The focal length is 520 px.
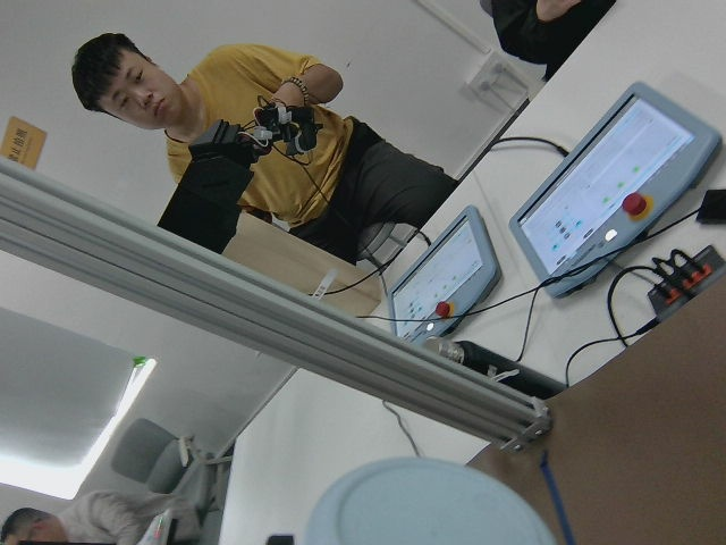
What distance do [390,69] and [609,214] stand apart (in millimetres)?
1688

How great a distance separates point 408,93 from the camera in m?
2.295

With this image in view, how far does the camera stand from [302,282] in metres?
1.245

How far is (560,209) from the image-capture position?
0.836 m

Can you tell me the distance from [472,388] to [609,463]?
0.486 ft

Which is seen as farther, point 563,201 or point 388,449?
point 388,449

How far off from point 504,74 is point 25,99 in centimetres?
203.8

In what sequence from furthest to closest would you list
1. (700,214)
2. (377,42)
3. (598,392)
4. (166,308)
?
(377,42), (700,214), (598,392), (166,308)

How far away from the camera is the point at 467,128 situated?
7.902 feet

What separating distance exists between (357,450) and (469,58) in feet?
5.757

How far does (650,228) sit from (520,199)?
30.6 cm

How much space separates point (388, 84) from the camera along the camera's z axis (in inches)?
89.18

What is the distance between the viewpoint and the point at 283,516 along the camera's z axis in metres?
1.252

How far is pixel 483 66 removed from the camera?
7.261 feet

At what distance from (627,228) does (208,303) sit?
558 mm

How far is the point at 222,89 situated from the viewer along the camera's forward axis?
1442 mm

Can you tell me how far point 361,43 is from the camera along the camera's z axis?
2154 mm

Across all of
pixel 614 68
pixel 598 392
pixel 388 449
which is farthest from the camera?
pixel 388 449

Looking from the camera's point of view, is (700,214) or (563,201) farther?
(563,201)

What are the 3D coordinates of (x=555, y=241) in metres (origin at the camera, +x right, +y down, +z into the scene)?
(0.297, -0.046, 0.817)

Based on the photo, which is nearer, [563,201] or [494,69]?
[563,201]

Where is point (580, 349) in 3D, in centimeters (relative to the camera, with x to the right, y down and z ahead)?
(28.8, 10.4, 70.0)

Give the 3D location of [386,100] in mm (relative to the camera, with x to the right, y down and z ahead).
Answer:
(96, -749, 2306)
